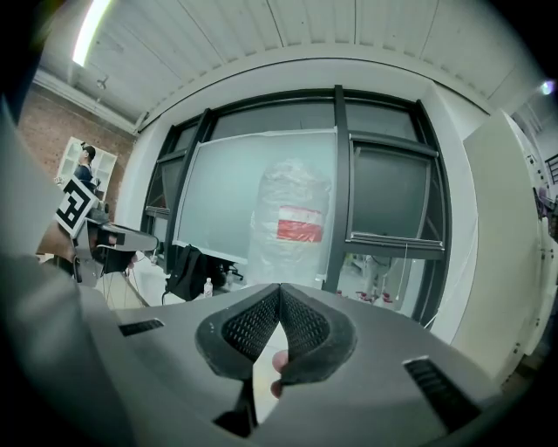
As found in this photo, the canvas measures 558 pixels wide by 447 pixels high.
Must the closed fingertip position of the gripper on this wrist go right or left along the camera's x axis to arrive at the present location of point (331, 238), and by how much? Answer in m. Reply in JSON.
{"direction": "right", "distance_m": 0.345}

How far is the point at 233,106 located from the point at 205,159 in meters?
0.809

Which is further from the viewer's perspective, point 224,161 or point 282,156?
point 224,161

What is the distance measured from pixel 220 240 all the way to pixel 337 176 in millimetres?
1112

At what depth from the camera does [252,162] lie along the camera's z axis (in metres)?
1.142

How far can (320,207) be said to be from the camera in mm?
398

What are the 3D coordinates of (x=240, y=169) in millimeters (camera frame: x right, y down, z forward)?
(-374, -456, 1168)

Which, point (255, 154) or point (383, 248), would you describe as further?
point (255, 154)

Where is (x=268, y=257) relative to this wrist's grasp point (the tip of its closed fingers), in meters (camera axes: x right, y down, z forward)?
(-0.025, 0.058, 0.265)

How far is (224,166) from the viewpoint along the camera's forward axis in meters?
1.225

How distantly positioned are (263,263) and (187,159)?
65.65 inches

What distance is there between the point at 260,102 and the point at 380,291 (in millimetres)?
2494

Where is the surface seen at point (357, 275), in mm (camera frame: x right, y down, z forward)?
(757, 554, 1122)

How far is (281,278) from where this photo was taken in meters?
0.356

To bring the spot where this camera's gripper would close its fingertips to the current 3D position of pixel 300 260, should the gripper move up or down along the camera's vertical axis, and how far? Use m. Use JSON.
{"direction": "down", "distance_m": 0.067}

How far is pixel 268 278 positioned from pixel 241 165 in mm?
1103

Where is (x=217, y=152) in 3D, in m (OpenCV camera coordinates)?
(-0.688, -0.727, 1.286)

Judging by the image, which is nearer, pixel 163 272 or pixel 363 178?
pixel 363 178

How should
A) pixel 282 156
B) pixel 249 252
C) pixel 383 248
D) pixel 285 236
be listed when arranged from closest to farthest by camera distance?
1. pixel 285 236
2. pixel 249 252
3. pixel 383 248
4. pixel 282 156

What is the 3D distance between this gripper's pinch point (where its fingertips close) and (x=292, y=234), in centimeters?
26.6

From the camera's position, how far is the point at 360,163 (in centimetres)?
90.2

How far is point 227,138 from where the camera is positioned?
127.4cm

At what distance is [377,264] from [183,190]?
7.393 ft

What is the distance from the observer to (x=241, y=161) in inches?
46.38

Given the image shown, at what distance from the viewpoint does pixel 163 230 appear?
1.476m

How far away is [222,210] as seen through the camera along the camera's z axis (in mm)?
1169

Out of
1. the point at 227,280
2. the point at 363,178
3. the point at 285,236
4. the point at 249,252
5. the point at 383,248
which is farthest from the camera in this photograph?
the point at 227,280
